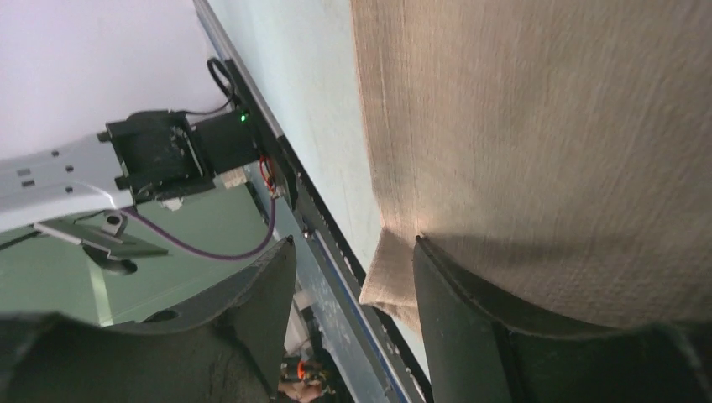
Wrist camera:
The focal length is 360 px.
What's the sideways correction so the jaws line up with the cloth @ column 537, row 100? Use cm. 3.7 centimeters right
